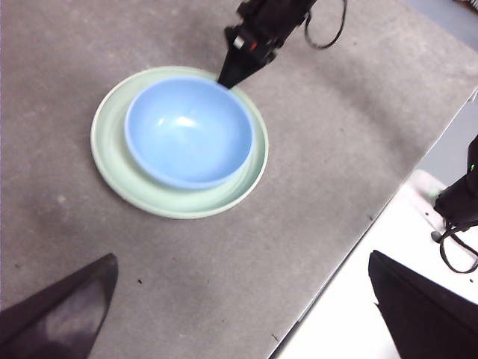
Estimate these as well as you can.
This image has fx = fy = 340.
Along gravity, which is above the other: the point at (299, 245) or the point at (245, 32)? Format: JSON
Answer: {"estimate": "point at (245, 32)"}
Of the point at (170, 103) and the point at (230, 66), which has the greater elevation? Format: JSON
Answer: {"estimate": "point at (230, 66)"}
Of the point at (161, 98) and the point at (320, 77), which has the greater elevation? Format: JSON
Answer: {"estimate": "point at (161, 98)"}
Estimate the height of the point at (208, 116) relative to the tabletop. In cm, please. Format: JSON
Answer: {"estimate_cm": 3.3}
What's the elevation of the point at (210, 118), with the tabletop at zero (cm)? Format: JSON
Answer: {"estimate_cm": 3.2}
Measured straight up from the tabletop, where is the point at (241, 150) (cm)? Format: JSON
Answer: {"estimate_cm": 3.4}
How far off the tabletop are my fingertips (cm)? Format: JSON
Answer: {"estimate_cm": 26.6}
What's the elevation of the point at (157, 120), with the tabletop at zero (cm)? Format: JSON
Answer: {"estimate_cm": 3.3}
